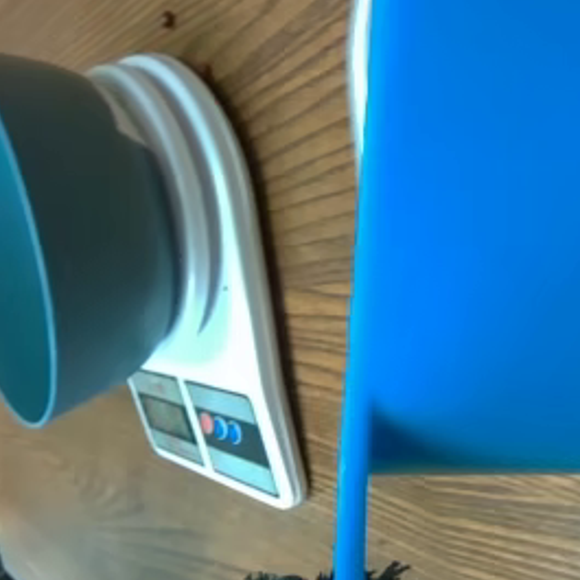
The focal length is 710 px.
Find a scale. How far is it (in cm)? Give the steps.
Position in the image: (206, 388)
Edges: (149, 55), (226, 483)
Apparent size = √((226 − 149)² + (483 − 55)²) = 435 px
Real size ≈ 21.5 cm
Depth = focal length × real size ÷ apparent size = 710 × 21.5 ÷ 435 = 35.1 cm
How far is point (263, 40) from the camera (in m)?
0.290
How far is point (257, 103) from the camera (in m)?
0.304
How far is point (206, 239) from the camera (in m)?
0.303
